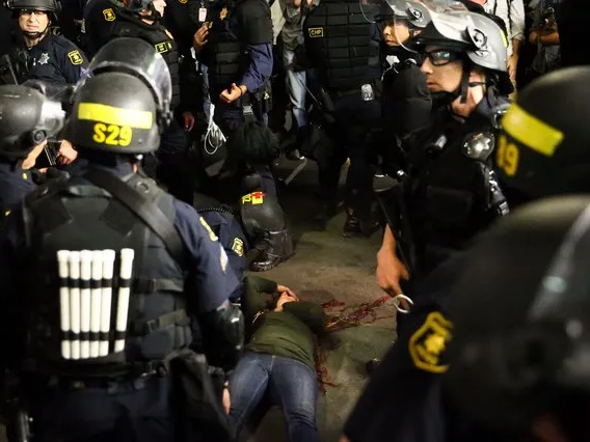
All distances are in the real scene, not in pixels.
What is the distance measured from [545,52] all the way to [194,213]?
14.7 feet

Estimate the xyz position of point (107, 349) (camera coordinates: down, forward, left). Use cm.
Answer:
(39, 221, 57)

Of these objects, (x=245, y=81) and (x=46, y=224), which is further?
(x=245, y=81)

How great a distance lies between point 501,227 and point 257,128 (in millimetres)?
4663

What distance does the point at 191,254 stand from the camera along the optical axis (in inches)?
90.9

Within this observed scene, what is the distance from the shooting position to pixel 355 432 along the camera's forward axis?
1.46 meters

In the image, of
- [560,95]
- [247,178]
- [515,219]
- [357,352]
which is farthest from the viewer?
[247,178]

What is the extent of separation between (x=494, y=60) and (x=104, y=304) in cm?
179

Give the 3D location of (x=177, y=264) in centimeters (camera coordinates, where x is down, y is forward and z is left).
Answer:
(14, 230, 37)

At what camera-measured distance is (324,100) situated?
6006 mm

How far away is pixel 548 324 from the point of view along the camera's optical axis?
93 centimetres

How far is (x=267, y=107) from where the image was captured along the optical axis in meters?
6.07

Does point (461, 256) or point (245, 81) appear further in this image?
point (245, 81)

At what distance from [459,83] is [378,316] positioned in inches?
81.4

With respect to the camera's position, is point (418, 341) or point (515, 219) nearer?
point (515, 219)

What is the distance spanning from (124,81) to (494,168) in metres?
1.33

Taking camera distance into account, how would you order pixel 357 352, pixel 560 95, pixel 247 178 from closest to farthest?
pixel 560 95, pixel 357 352, pixel 247 178

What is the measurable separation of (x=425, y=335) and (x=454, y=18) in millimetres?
1860

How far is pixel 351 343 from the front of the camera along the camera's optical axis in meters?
4.28

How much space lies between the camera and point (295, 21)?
6582mm

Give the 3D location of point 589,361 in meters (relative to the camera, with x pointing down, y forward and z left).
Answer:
(0.17, 0.90, -0.36)

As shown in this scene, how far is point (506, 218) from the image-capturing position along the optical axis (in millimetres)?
1110

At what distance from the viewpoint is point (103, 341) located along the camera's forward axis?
220 centimetres
